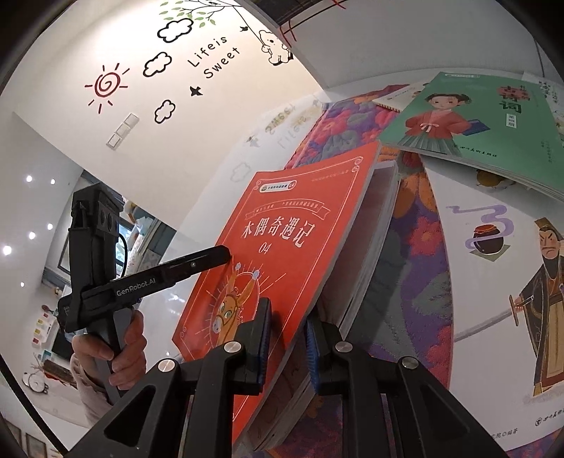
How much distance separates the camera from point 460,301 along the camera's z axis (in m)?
0.08

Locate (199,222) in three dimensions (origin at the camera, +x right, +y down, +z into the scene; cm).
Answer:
(-17.6, -5.5, 42.7)

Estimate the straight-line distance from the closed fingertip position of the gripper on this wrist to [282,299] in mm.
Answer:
11

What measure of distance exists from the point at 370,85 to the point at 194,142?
125.7 centimetres

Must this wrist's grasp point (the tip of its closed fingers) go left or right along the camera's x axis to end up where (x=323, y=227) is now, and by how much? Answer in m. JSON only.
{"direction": "right", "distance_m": 0.022}

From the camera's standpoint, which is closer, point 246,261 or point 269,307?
point 269,307

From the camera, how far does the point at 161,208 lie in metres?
1.21

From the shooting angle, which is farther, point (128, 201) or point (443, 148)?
point (128, 201)

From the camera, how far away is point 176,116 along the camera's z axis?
1085mm

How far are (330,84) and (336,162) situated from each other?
0.38 m

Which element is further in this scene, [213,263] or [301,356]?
[213,263]

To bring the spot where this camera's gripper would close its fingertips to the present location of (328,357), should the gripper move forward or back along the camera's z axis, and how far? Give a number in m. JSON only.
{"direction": "back", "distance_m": 0.057}

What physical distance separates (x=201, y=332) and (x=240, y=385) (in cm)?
13.1

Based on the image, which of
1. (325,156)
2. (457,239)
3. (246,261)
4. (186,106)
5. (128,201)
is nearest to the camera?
(457,239)

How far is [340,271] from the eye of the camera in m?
0.13

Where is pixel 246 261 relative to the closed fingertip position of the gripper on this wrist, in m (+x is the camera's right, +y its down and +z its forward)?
(-0.031, -0.027, 0.042)

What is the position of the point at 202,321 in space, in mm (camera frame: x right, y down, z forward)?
(-75, 67, 182)

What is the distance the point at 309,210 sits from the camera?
144mm

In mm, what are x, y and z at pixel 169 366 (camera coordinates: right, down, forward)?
(-41, 42, 61)

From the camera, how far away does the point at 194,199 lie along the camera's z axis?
1318 mm

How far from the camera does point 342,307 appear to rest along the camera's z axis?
0.12 m

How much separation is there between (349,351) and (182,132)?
4.893 ft

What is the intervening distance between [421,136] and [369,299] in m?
0.13

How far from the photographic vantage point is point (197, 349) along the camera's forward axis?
16.9 cm

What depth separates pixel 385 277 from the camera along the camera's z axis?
0.408ft

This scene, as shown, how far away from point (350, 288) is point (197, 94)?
1.59m

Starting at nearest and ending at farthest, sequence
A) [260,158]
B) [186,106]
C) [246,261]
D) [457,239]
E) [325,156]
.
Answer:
[457,239] < [246,261] < [325,156] < [260,158] < [186,106]
